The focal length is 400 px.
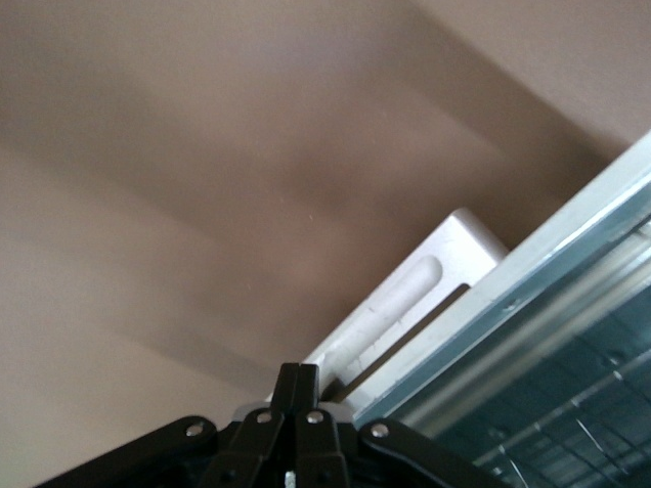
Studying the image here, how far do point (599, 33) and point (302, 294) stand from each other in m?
0.23

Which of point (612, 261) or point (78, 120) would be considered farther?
point (78, 120)

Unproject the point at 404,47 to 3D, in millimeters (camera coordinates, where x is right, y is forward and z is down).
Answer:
(43, 211, -106)

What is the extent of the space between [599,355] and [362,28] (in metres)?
0.20

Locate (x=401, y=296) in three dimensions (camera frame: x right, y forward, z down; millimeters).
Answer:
(40, 205, 27)

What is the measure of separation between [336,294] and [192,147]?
0.451ft

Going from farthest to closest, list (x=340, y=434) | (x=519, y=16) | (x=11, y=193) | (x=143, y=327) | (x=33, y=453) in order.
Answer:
(x=33, y=453), (x=143, y=327), (x=11, y=193), (x=519, y=16), (x=340, y=434)

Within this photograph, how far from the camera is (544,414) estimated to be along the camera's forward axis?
20.2cm

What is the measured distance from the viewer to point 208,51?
0.22 meters

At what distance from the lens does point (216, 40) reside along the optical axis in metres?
0.22

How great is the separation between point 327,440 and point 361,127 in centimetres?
18.0

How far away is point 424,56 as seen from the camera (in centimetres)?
21.2

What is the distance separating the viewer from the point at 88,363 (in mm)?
332

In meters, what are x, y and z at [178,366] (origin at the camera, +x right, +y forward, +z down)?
(-0.122, 0.328, 0.102)

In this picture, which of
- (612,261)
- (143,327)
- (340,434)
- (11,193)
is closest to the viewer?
(340,434)

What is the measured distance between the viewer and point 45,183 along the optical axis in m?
0.26

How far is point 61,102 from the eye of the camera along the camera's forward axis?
0.23m

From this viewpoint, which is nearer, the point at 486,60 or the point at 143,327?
the point at 486,60

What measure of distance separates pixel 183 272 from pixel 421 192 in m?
0.17

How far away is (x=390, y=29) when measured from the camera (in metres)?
0.21

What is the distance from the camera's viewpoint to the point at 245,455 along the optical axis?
3.32 inches

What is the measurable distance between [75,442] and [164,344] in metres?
0.17
